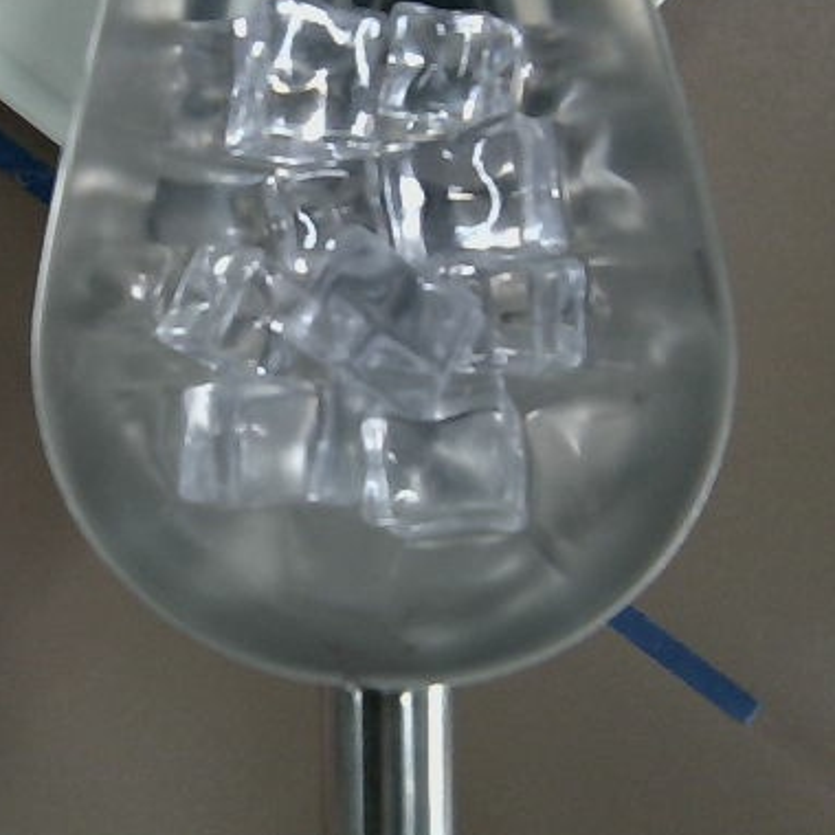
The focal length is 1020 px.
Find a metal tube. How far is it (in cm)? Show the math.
Pixel: (387, 737)
Edge pixels: (325, 788), (448, 785)
Apparent span = sqrt((448 - 325)^2 + (788 - 785)^2) = 123 px
Physical span: about 1.4 cm
Distance = focal length * physical span / apparent span = 1020 * 1.4 / 123 = 11.6 cm
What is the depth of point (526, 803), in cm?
34.7
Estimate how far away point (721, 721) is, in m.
0.342
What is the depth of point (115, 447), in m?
0.149
